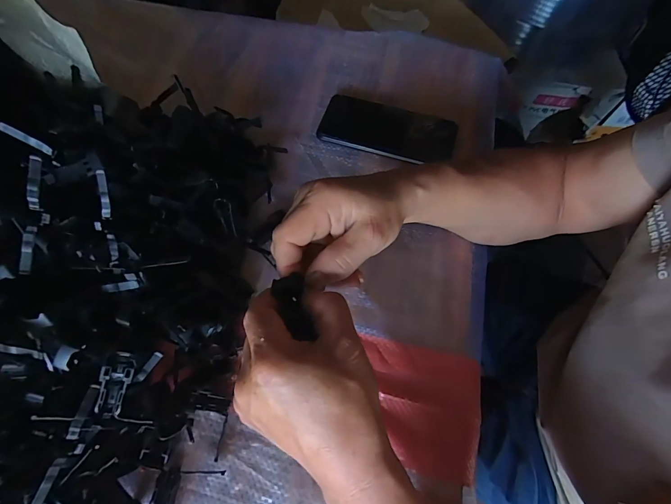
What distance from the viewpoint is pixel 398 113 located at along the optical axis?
0.435 meters

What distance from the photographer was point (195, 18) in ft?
1.705

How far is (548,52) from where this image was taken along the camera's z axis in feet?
2.769

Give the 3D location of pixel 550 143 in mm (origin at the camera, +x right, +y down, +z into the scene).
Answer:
(600, -303, 970)

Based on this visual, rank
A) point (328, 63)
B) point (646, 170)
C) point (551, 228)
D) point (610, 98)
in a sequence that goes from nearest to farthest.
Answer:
point (646, 170)
point (551, 228)
point (328, 63)
point (610, 98)

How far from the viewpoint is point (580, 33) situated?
810mm

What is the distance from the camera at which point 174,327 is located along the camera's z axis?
0.282 metres

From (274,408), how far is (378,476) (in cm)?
6.6

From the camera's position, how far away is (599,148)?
31.0 cm

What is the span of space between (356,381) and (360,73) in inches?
16.80

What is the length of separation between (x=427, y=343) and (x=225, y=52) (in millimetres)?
472

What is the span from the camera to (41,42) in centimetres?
37.3

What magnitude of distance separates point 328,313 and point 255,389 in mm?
59

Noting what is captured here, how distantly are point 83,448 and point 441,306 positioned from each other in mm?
309

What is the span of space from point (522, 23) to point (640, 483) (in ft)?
2.928

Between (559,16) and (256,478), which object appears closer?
(256,478)

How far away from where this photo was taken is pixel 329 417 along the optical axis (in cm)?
18.4

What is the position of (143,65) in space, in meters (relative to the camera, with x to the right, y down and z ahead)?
(-0.268, -0.261, 0.486)

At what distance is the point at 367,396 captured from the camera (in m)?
0.195

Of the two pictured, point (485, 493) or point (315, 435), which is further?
point (485, 493)

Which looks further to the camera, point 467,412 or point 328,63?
point 328,63

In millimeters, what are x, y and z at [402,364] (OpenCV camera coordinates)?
(61, 102, 316)

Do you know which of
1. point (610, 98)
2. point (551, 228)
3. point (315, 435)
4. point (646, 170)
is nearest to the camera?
point (315, 435)
